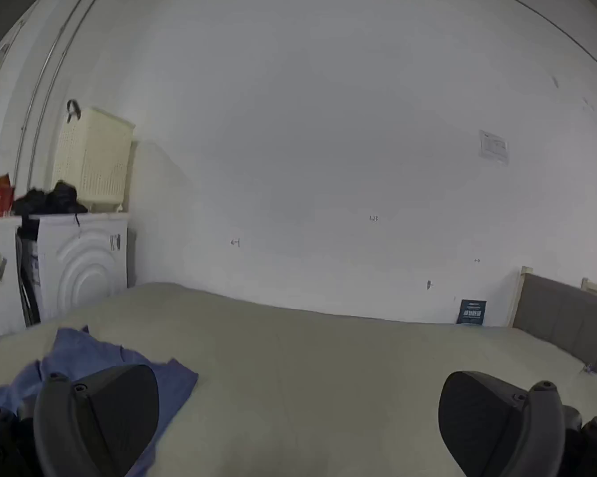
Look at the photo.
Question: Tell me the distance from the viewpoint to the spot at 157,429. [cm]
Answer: around 32.1 cm

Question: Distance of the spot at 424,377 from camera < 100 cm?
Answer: yes

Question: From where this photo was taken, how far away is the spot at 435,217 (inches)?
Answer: around 43.5 in

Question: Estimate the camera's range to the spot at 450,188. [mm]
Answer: around 1091 mm

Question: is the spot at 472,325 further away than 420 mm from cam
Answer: yes

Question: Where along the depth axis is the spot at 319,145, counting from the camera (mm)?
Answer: around 1137 mm

